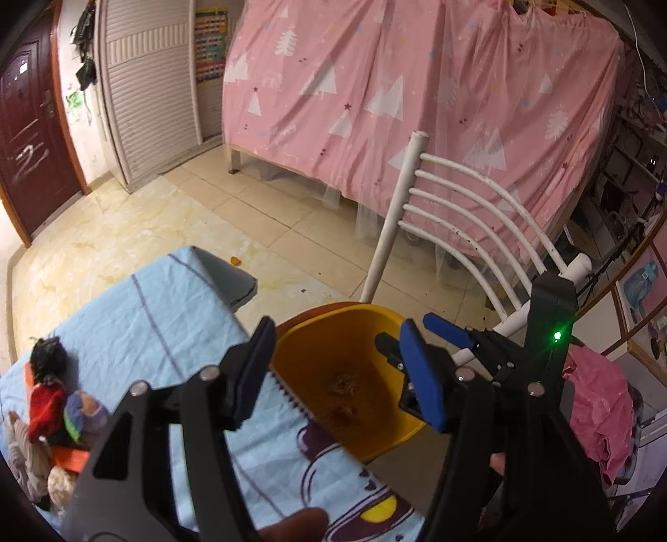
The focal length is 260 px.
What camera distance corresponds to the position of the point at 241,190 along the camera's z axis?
1.611 metres

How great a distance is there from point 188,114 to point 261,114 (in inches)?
35.55

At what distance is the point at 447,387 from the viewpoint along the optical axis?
2.83 inches

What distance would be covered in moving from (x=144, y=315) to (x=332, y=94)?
124.3 centimetres

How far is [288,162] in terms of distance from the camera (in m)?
1.377

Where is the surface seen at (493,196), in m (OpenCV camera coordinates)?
(0.686, -0.297, 0.955)

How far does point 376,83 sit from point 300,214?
2.832 feet

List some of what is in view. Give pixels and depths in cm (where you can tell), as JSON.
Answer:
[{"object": "white chair", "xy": [404, 187], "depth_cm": 44.9}, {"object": "small orange scrap", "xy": [235, 260]}, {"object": "blue cloth", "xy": [146, 317], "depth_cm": 21.3}, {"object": "yellow bin", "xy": [358, 387], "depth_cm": 47.4}]

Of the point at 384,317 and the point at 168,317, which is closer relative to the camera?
the point at 168,317

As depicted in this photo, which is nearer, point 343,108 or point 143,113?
point 343,108

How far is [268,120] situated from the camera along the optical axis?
4.207ft

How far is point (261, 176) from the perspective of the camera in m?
1.717

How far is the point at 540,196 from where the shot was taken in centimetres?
81.8

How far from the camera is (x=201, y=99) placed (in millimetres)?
1628

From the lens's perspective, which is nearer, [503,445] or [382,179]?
[503,445]

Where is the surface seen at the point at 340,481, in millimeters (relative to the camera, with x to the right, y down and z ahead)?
(2, 172, 149)

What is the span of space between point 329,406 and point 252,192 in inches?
58.18

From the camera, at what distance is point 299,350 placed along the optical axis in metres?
0.387
